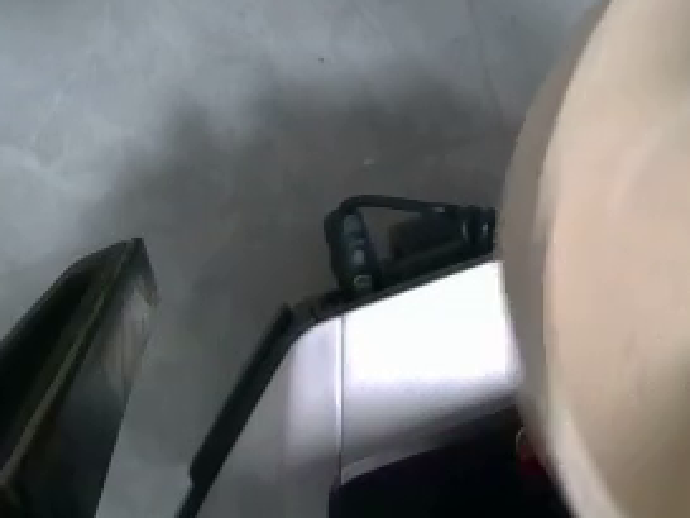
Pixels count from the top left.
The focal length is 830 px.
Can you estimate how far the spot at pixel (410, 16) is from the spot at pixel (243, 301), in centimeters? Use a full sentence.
The straight-line distance between the spot at pixel (243, 301) and the spot at pixel (410, 16) is 27.8 centimeters.
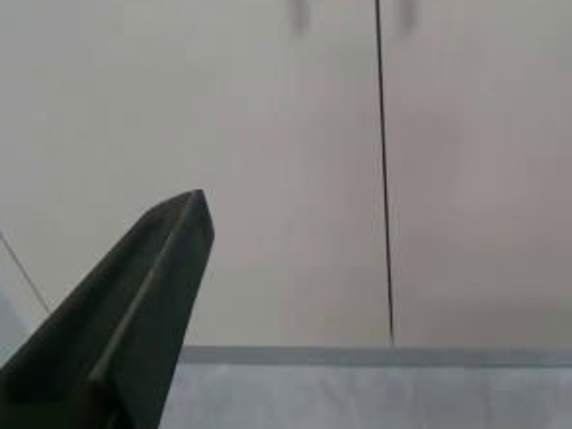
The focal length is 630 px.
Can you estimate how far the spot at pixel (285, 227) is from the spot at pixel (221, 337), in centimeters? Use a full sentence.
The straight-line distance between the spot at pixel (221, 337) and the spot at pixel (285, 227) is 20.9 centimeters.
